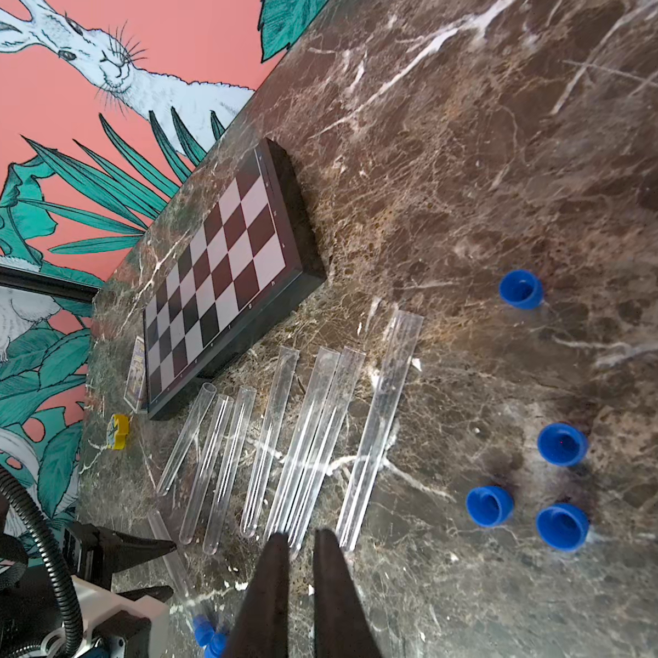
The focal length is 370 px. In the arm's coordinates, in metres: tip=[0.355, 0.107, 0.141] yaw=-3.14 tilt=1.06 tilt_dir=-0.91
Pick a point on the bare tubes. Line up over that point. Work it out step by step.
Bare tubes: at (301, 444)
Where the gripper would land: (479, 512)
Error right in the image ≈ -0.135 m
Error up in the image ≈ 0.030 m
Image right, in the arm's axes = (cos(yaw), sin(yaw)) = (cos(-3.14), sin(-3.14)) = (-1.000, -0.002)
Image up, in the arm's axes = (-sin(yaw), cos(yaw)) = (0.002, -1.000)
Move = error right × image right + error up × image up = -0.135 × (-1.000, -0.002) + 0.030 × (0.002, -1.000) = (0.135, -0.030) m
New position = tip + move = (0.355, 0.107) + (0.135, -0.030) = (0.490, 0.077) m
Length of the move = √(0.135² + (-0.030)²) = 0.138 m
Lined up before the move (within 0.02 m)? 0.138 ≥ 0.02, so no
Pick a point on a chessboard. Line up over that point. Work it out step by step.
Chessboard: at (218, 268)
Where the gripper would land: (479, 512)
Error right in the image ≈ -0.213 m
Error up in the image ≈ 0.184 m
Image right, in the arm's axes = (cos(yaw), sin(yaw)) = (cos(-3.14), sin(-3.14)) = (-1.000, -0.002)
Image up, in the arm's axes = (-sin(yaw), cos(yaw)) = (0.002, -1.000)
Move = error right × image right + error up × image up = -0.213 × (-1.000, -0.002) + 0.184 × (0.002, -1.000) = (0.213, -0.184) m
New position = tip + move = (0.355, 0.107) + (0.213, -0.184) = (0.568, -0.077) m
Length of the move = √(0.213² + (-0.184)²) = 0.281 m
Lined up before the move (within 0.02 m)? 0.281 ≥ 0.02, so no
